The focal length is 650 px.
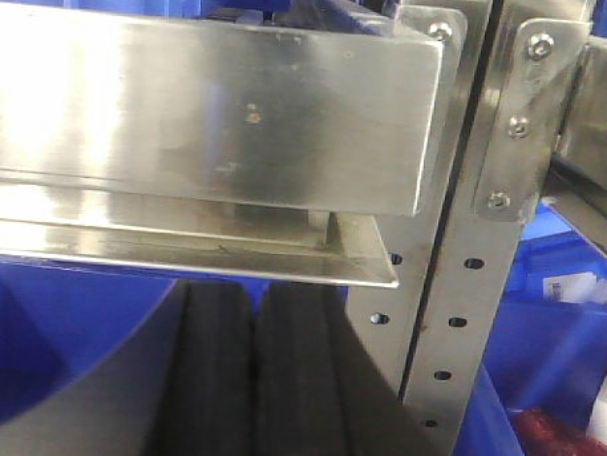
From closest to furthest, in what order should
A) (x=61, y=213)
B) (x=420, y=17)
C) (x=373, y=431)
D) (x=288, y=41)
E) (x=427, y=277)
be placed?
(x=373, y=431), (x=288, y=41), (x=61, y=213), (x=420, y=17), (x=427, y=277)

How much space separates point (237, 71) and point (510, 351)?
87.7cm

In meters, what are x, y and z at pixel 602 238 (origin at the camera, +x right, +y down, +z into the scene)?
(0.153, 0.005, 0.359)

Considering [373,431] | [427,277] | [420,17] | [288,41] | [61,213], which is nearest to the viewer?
[373,431]

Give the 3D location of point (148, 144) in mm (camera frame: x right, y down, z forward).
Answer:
(-59, -32, 245)

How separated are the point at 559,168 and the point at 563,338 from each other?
2.244 feet

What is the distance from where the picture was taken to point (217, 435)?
0.077m

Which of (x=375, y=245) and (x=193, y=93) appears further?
(x=375, y=245)

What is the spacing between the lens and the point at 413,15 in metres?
0.359

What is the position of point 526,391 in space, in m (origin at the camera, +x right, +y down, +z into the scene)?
(0.330, 0.242, 1.041)

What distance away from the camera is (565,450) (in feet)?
3.082

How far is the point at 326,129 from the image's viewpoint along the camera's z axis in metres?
0.249

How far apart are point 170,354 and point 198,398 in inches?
0.45

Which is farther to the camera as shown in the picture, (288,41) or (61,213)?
(61,213)

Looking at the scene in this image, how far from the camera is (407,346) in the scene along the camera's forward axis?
474mm

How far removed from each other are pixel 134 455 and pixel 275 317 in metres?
0.041

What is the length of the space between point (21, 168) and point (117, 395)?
190 millimetres

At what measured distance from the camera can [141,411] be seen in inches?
2.97

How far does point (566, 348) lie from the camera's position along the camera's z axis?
3.329 ft

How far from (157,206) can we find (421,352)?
261mm

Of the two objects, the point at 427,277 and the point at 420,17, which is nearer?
the point at 420,17

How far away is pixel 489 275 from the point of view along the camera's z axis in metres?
0.441

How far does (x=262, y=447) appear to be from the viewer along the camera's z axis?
76 mm
